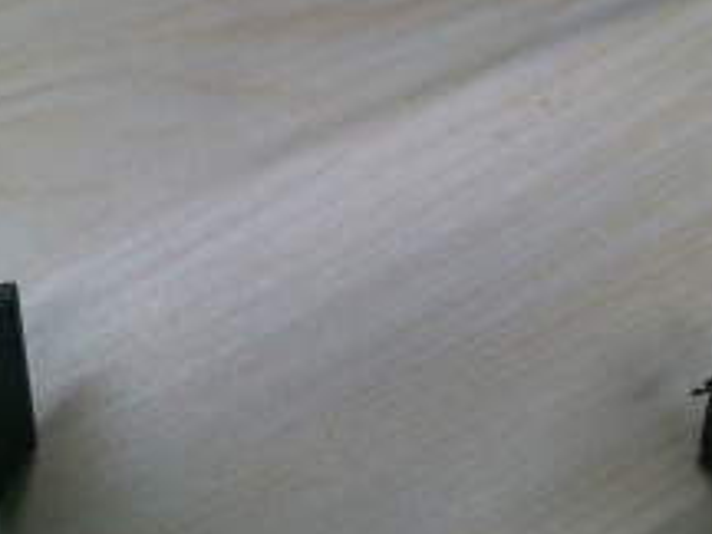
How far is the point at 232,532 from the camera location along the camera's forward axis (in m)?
0.092

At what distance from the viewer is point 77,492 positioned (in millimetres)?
93

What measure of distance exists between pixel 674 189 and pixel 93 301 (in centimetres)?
9.4

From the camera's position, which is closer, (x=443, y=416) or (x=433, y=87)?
(x=443, y=416)

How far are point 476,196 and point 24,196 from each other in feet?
0.242

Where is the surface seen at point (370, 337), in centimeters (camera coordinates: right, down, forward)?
(0.2, 1.0, 10.6)

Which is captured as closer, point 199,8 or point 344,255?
point 344,255

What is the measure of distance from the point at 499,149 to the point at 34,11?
90 mm

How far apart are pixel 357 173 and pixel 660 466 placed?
0.204 feet

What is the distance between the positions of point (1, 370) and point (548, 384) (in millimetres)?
72

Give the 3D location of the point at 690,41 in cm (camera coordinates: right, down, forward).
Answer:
(6.1, -4.1, 13.6)

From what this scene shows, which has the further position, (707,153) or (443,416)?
(707,153)

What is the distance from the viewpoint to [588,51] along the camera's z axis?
13.3 centimetres

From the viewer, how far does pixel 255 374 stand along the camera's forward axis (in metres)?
0.102

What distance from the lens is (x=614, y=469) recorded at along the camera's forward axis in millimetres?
99

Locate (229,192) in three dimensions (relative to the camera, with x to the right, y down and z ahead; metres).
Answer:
(-0.021, -0.012, 0.116)

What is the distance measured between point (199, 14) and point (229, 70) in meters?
0.015

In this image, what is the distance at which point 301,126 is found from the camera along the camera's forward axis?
123mm

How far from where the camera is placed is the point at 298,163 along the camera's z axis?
0.391ft

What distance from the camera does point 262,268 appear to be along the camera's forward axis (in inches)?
4.32

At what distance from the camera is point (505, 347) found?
0.106m
